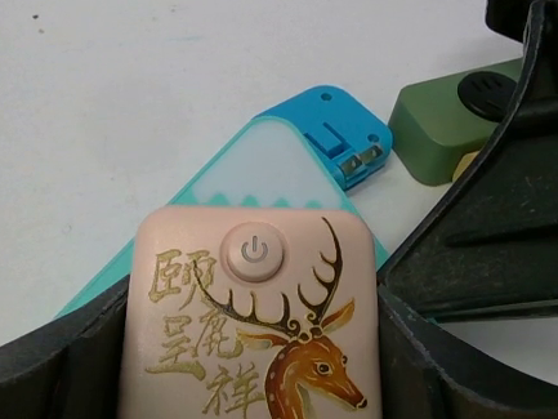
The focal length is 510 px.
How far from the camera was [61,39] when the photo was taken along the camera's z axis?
303mm

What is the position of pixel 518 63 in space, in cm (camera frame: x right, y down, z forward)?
(13.1, -8.0, 27.6)

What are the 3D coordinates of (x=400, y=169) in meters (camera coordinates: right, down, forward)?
(0.063, -0.021, 0.263)

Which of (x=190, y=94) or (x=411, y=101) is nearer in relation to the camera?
(x=411, y=101)

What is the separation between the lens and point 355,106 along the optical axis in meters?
0.263

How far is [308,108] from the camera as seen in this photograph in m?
0.259

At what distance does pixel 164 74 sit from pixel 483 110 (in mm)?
175

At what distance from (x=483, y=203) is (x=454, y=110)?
0.099 meters

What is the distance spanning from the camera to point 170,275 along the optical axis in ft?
0.372

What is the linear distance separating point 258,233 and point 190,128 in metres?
0.167

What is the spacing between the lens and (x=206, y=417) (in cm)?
10.2

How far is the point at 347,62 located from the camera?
1.020ft

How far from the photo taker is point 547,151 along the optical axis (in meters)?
0.162

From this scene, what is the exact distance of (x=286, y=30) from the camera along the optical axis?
0.325 m

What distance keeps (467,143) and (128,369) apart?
192 millimetres

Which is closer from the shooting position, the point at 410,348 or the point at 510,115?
the point at 410,348

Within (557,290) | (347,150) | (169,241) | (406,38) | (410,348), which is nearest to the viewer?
(410,348)

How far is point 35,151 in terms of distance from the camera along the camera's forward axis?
25.2 centimetres

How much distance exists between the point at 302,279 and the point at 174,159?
159mm

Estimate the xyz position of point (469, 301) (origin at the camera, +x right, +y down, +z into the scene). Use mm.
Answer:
(61, 29, 160)

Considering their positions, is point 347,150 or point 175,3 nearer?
point 347,150

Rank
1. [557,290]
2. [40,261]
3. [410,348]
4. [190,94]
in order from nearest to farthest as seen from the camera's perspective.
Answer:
[410,348] < [557,290] < [40,261] < [190,94]
